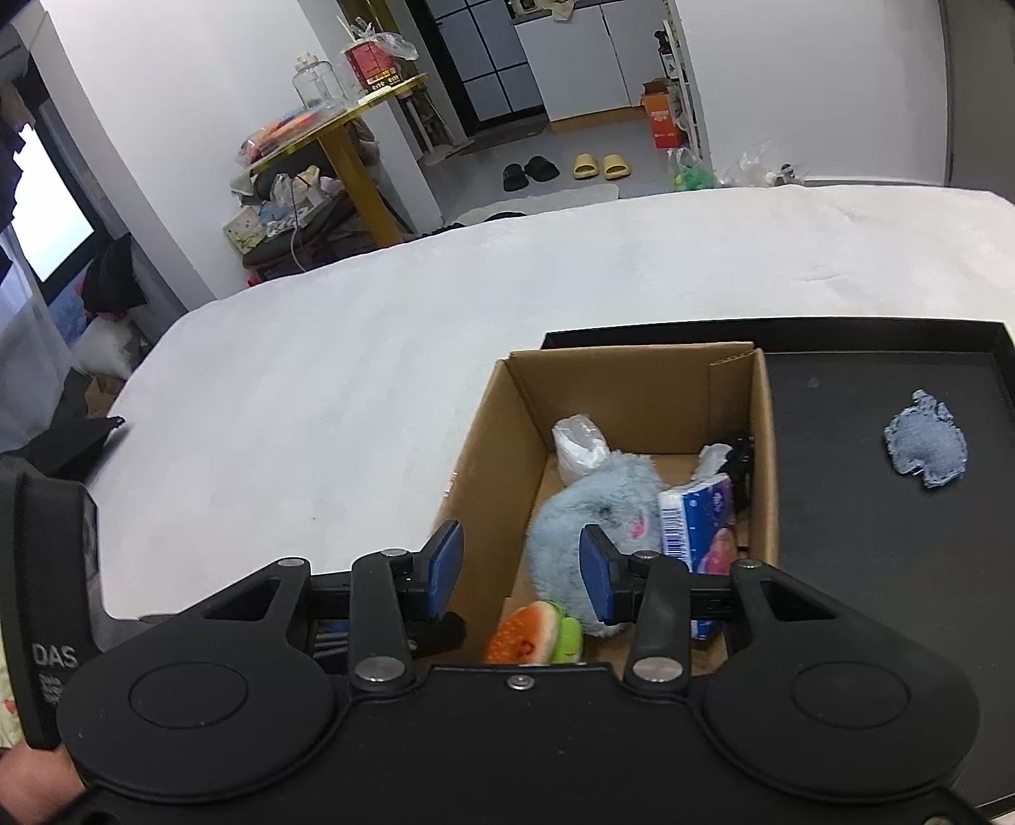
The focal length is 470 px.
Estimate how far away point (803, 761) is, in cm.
3.4
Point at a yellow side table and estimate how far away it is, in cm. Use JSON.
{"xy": [353, 180], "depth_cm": 107.8}
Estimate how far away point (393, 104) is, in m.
2.352
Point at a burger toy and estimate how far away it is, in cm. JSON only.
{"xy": [526, 634], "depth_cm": 20.7}
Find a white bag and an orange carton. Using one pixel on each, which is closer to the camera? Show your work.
White bag: at (577, 444), depth: about 29.2 cm
Orange carton: at (663, 124), depth: about 170.6 cm
Depths: 29.2 < 170.6
Closer to the camera: white bag
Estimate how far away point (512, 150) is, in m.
2.343
